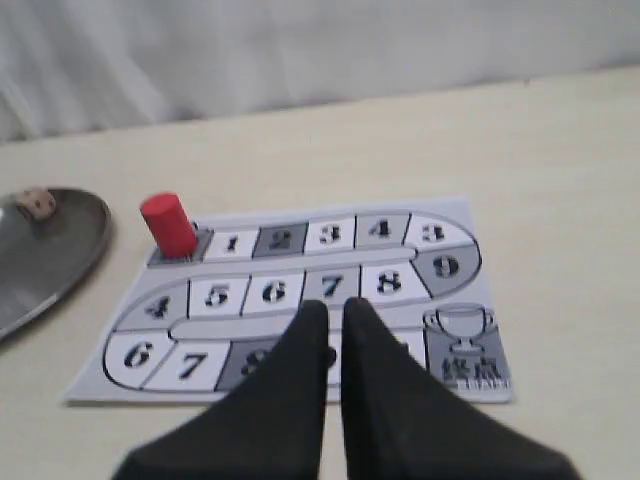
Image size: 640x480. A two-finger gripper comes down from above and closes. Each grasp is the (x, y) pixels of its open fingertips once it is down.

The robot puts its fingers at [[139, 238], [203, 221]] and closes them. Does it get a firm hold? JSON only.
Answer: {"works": true}

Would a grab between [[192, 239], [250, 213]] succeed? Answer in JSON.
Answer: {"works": false, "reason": "finger_hits_object"}

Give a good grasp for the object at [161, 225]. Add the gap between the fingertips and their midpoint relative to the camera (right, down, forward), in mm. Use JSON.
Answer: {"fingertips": [[140, 242], [200, 218]], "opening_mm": 56, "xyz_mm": [-134, 9, 449]}

